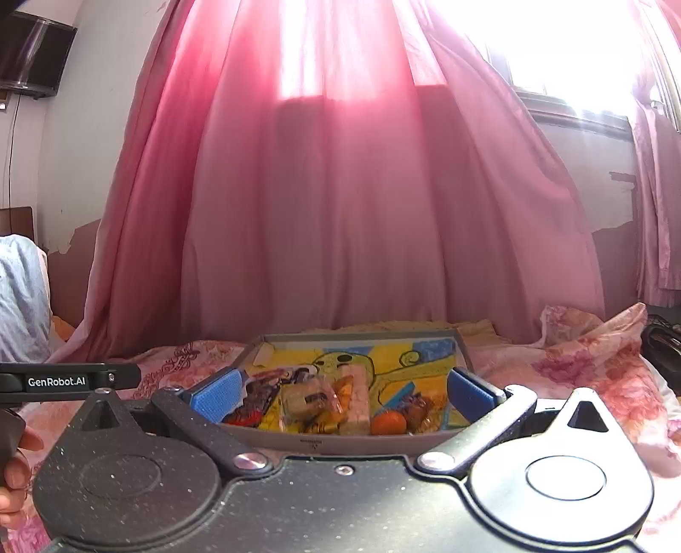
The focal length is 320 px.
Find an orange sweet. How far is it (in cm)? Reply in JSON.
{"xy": [388, 422], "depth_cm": 31.8}
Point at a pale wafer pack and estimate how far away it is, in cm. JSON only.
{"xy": [356, 402], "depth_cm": 36.0}
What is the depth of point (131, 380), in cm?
18.8
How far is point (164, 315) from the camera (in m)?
0.696
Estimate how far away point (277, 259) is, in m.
0.693
